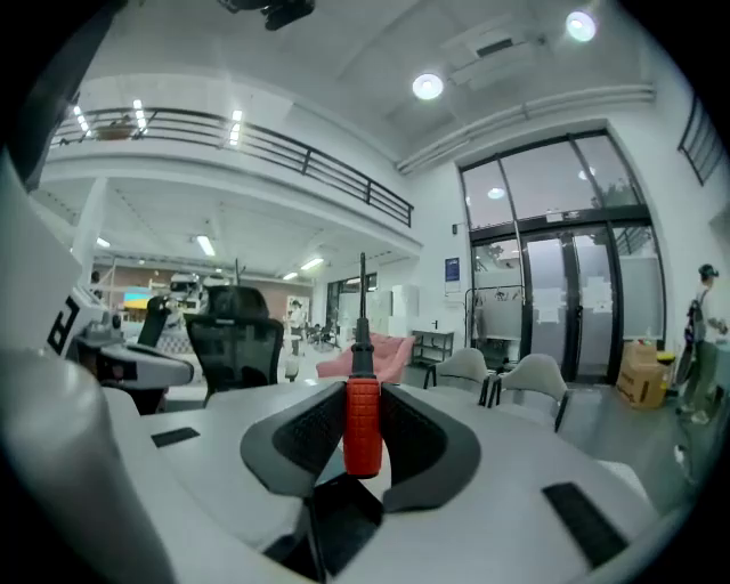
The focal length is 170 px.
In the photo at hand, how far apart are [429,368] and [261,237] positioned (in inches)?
153.10

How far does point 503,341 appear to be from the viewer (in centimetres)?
249.9

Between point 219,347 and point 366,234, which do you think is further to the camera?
point 366,234

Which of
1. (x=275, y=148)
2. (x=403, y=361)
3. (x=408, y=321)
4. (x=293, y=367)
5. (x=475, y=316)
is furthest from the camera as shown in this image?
(x=408, y=321)

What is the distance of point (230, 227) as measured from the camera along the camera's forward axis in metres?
2.730

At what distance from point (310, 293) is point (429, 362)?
4.509 meters

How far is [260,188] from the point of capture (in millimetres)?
1734

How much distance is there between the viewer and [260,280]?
5065 millimetres

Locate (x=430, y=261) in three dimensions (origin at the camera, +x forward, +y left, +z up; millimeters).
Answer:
(3493, -1400, 741)

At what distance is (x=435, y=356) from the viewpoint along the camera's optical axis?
3162 mm

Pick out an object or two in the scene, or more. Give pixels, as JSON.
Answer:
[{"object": "screwdriver", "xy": [364, 423]}]

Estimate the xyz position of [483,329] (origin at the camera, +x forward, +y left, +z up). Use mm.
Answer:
(2768, -2164, -595)

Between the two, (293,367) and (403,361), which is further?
(403,361)

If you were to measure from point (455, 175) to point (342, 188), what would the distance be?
8.268 feet

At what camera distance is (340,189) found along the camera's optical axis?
2680 millimetres

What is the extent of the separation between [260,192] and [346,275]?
4.001 meters

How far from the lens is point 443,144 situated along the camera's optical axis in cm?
286.5

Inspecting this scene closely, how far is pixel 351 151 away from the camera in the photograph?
2.958m
